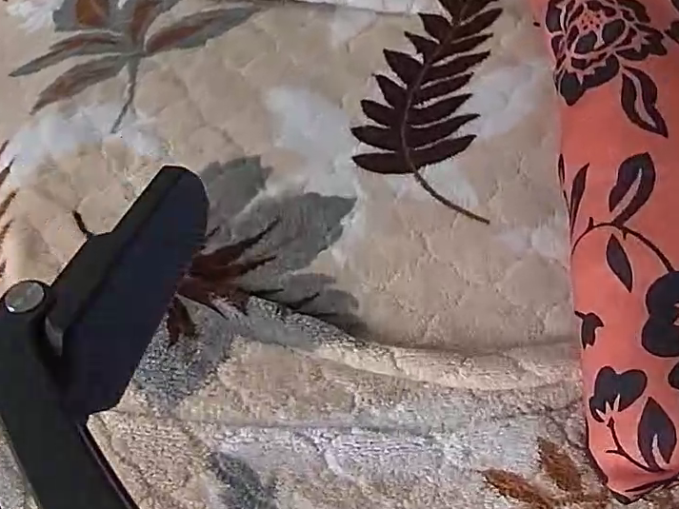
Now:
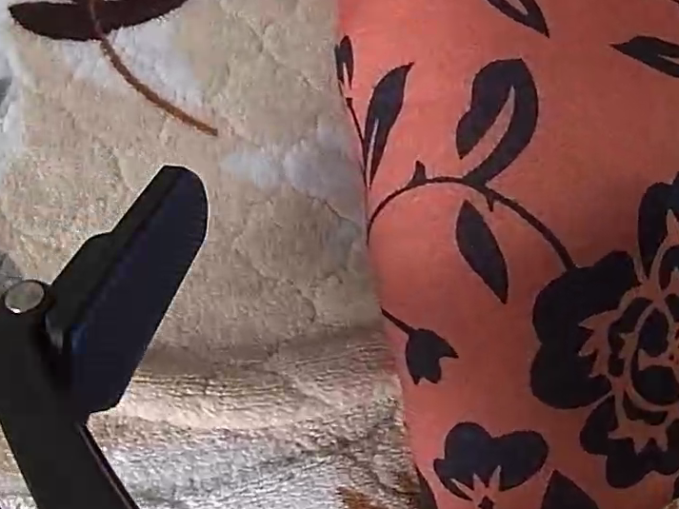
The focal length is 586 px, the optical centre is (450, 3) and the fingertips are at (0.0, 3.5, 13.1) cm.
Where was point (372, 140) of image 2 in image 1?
[572, 212]
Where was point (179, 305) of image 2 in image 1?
[456, 319]
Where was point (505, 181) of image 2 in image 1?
[633, 222]
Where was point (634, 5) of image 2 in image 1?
out of view
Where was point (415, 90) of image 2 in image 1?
[591, 178]
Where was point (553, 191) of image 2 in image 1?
[662, 226]
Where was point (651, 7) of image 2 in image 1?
out of view
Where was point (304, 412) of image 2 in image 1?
[523, 380]
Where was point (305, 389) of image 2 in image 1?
[526, 366]
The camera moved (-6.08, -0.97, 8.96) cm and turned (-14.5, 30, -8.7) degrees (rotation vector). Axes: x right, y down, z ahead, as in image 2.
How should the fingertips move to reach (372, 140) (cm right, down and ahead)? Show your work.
In image 1: (572, 212)
Lens distortion: too large to triangulate
Depth by eye ≈ 13.3 cm
Right of the camera = (x - centre x) × depth / focal length = (372 - 450) × 13.3 / 586 = -1.8 cm
Down from the camera = (y - centre y) × depth / focal length = (140 - 3) × 13.3 / 586 = 3.1 cm
Offset = (right, down, depth) - fingertips = (-1.8, 3.1, 13.3) - (0.0, 3.5, 13.1) = (-1.8, -0.4, 0.2) cm
Is that point where the fingertips would close? yes
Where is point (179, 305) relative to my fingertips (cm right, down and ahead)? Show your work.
In image 1: (456, 319)
Lens distortion: significant, but it mostly cancels in the depth
Corrected for the turn = (456, 319) rotated by (14.5, -30, 8.7) degrees = (94, 152)
Shift in y = 152 - 305 = -153 px
Pixels from centre = 152 - 3 = 149 px
Depth = (focal length × move down - pixels from centre × move ahead) / shift = (586 × (-0.97) - 149 × 8.96) / (-153) = (-568.42 - 1335.04) / (-153) = -1903.46 / (-153) = 12.4 cm
Right of the camera ≈ -6.9 cm
Down from the camera ≈ 7.7 cm
Offset = (right, down, depth) - fingertips = (-6.9, 7.7, 12.4) - (0.0, 3.5, 13.1) = (-6.9, 4.2, -0.7) cm
Is that point where the fingertips would close? no
